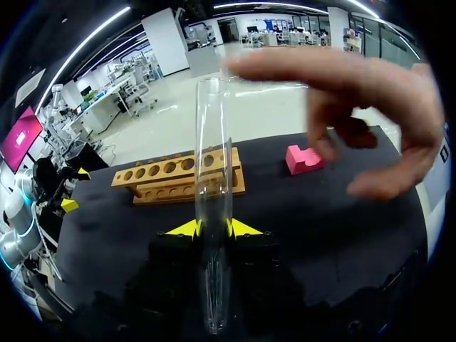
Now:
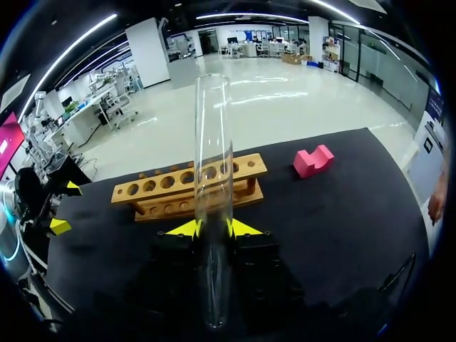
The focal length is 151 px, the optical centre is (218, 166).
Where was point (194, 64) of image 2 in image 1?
[213, 53]
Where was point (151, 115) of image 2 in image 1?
[170, 103]
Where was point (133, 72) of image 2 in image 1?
[152, 61]
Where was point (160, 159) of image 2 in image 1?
[177, 146]
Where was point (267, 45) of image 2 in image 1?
[288, 34]
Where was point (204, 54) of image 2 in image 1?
[224, 42]
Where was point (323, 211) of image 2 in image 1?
[308, 213]
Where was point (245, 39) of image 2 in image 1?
[265, 28]
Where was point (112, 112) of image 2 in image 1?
[131, 100]
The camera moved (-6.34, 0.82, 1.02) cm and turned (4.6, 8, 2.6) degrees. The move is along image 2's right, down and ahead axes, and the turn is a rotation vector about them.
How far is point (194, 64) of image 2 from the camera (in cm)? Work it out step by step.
In image 1: (213, 53)
Lens distortion: too large to triangulate
Estimated depth ≈ 293.9 cm
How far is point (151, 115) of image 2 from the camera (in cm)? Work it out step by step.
In image 1: (170, 103)
Lens distortion: too large to triangulate
Estimated depth ≈ 248.2 cm
